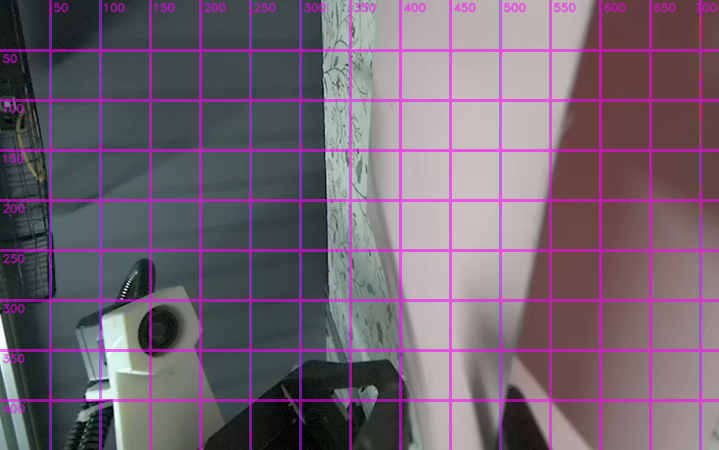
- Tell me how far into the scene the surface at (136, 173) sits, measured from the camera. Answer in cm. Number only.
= 63.4
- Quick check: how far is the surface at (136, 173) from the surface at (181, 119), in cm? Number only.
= 7.9
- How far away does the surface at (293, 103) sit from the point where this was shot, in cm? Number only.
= 64.1
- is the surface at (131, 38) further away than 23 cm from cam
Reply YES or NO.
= YES
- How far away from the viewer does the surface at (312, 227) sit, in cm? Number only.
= 71.9
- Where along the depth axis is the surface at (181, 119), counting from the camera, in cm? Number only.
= 62.0
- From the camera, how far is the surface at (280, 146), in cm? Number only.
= 66.1
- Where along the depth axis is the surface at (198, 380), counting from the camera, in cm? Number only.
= 27.8
